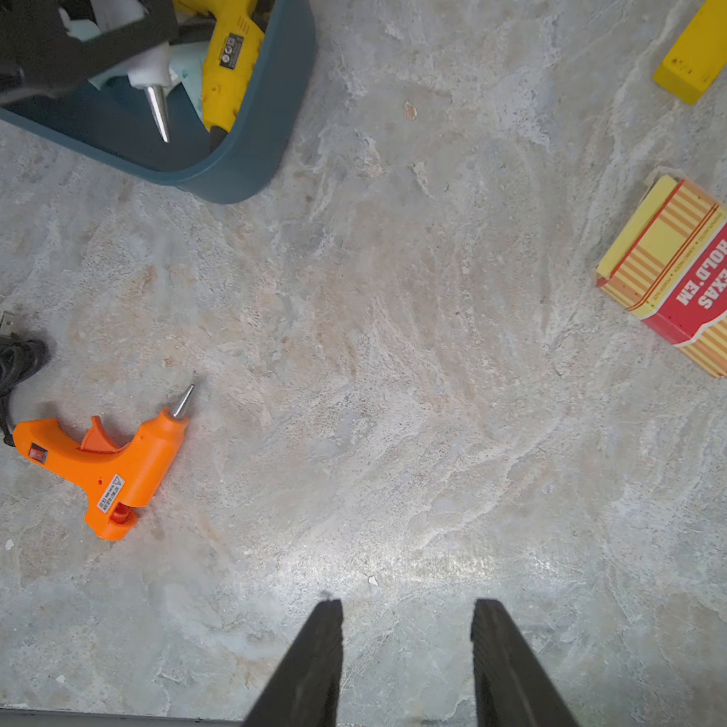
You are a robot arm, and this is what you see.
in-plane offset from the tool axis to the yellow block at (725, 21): 18.1 cm to the right and 15.8 cm up.
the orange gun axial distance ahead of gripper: 17.3 cm.
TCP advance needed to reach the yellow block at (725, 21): 23.8 cm.
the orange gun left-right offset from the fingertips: 21.1 cm to the left.
